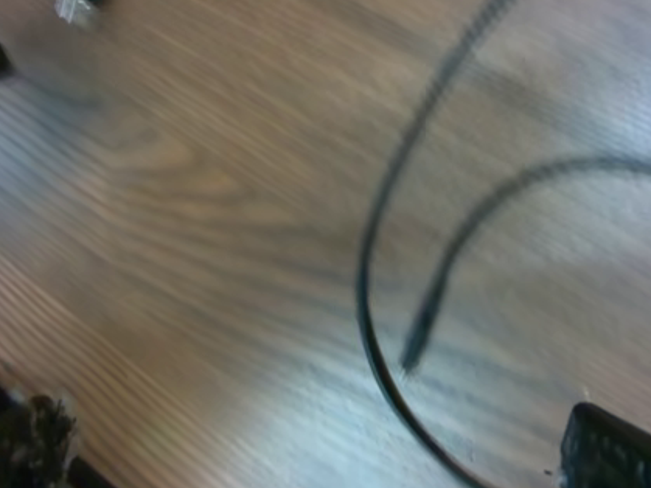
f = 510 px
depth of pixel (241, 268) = 24.4 centimetres
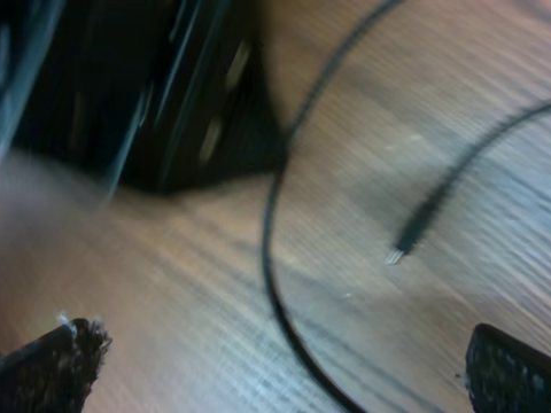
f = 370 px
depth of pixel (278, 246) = 19.3 centimetres
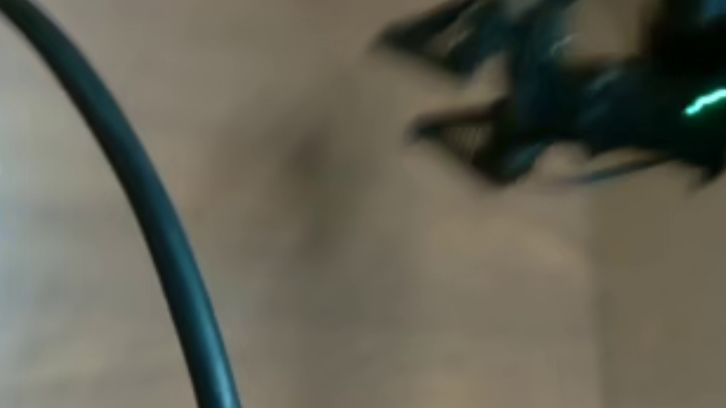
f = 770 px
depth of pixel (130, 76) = 56.5 centimetres
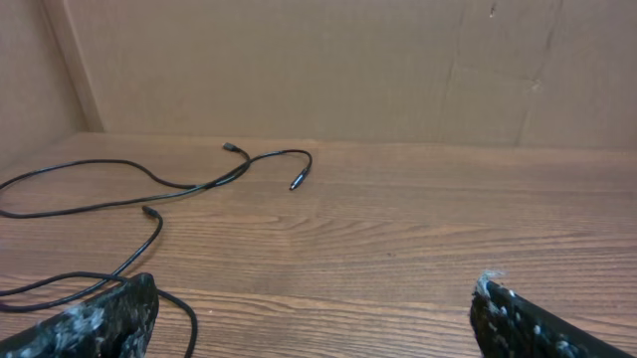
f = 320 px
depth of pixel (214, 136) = 64.6 centimetres
